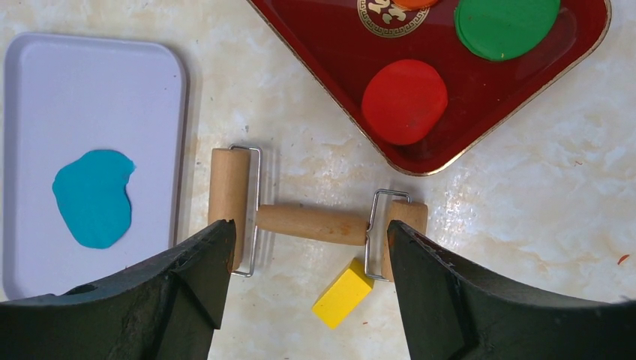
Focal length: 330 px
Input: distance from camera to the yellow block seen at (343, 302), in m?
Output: 0.256 m.
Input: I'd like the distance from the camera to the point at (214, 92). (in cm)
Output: 29.4 cm.
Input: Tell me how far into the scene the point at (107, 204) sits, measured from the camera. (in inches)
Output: 13.1 in.
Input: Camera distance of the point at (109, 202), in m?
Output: 0.332 m.
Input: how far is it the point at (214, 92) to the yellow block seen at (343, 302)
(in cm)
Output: 21.4 cm.
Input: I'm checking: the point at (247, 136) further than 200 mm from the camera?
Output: Yes.
